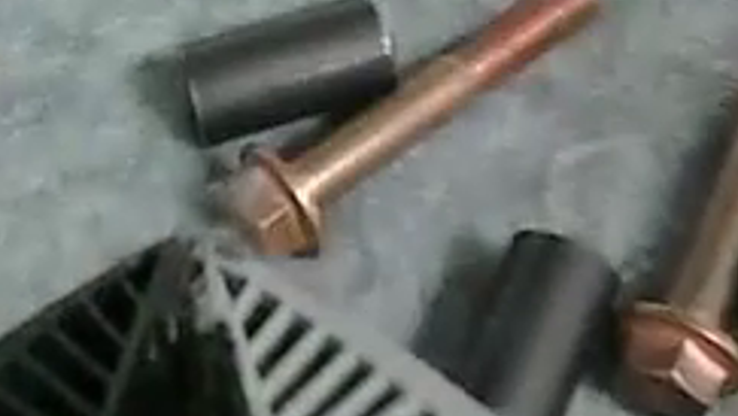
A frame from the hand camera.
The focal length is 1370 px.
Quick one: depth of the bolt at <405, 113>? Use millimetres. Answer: Looks like 216 mm.
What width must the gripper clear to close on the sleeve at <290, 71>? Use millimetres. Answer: 17 mm
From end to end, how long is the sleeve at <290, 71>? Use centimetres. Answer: Somewhere around 3.4 cm.
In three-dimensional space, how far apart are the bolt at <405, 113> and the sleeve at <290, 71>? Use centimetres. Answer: About 1.9 cm, straight-line.
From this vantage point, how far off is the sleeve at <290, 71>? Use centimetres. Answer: Maybe 21.6 cm.
